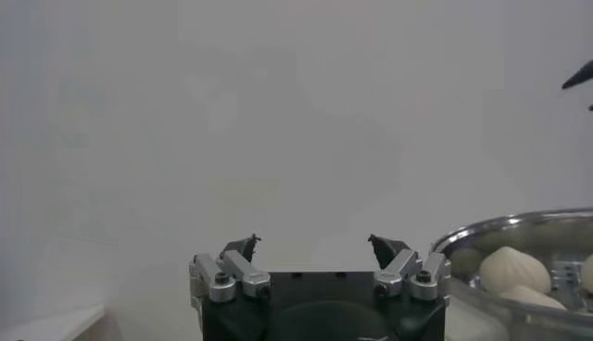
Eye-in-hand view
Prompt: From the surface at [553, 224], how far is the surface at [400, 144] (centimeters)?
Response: 29.8 cm

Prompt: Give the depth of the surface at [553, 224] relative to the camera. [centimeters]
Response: 41.3 cm

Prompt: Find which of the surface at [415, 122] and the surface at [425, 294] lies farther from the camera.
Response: the surface at [415, 122]

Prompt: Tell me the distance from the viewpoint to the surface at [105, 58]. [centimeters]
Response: 61.2 cm

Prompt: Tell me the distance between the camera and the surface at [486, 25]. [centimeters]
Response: 62.9 cm

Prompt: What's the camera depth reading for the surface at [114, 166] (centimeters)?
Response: 63.5 cm

